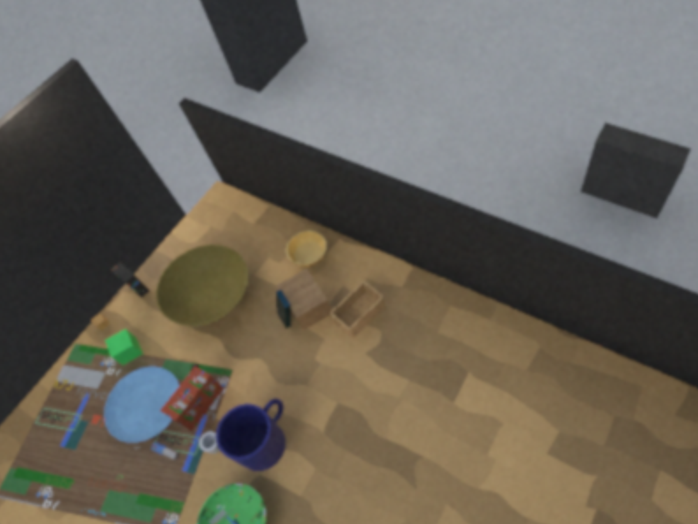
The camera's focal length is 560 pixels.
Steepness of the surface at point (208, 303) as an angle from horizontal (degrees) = 1
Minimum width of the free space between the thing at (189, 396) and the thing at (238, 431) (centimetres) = 8
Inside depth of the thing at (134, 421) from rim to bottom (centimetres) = 1
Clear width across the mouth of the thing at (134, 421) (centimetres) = 14
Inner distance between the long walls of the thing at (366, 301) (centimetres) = 5
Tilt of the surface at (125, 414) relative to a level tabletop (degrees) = 1
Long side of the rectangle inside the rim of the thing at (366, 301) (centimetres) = 9
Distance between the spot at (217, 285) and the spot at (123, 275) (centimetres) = 18
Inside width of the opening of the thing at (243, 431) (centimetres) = 8
